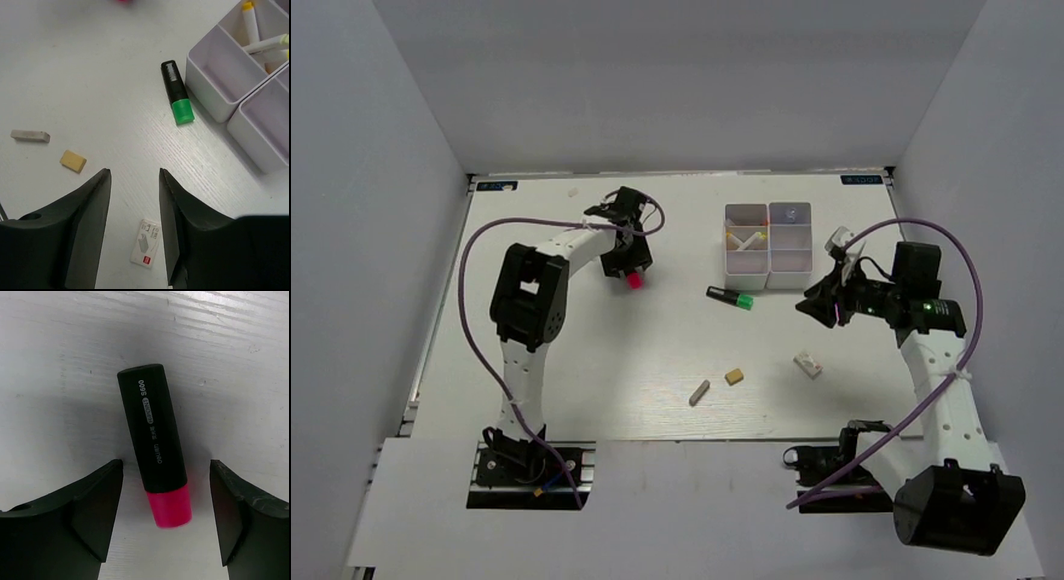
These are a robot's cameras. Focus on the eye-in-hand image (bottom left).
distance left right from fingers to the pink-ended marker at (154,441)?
0.5 centimetres left

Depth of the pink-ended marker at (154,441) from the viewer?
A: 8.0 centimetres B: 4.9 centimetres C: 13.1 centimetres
C

